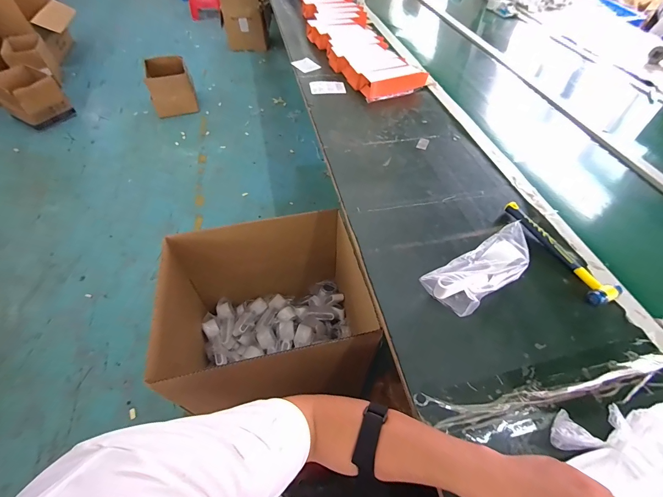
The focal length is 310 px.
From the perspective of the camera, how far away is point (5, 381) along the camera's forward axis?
115.8 cm

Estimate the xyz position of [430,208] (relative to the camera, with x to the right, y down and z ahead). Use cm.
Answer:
(21.4, -8.8, 67.7)

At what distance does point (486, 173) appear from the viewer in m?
0.750

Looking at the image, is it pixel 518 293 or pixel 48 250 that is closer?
pixel 518 293

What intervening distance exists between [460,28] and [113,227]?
2.270m

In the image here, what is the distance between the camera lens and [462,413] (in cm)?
43.0

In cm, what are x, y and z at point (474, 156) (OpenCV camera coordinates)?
(36.3, -23.3, 79.5)

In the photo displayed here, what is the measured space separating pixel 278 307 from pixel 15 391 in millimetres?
1024

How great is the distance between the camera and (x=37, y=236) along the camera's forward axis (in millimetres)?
1555

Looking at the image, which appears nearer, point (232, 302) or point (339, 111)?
point (339, 111)

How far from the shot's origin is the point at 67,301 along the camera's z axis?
1.359 metres

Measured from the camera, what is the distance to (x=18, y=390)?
1.143 meters

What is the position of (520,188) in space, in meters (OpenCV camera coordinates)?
(0.431, -0.136, 0.713)

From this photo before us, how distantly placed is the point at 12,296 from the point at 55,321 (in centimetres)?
27.1

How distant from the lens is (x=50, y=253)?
1495 mm

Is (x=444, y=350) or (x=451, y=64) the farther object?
(x=451, y=64)

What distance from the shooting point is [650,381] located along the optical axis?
450 millimetres

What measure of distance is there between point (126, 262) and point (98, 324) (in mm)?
344

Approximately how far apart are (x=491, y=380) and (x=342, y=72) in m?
1.000

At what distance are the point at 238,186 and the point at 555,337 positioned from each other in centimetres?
175.6

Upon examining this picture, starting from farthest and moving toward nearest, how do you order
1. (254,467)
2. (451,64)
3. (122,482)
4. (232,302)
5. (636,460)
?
(451,64) → (232,302) → (636,460) → (254,467) → (122,482)

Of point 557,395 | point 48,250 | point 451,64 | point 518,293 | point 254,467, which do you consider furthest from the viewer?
point 451,64

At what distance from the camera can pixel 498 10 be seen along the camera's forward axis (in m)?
1.470
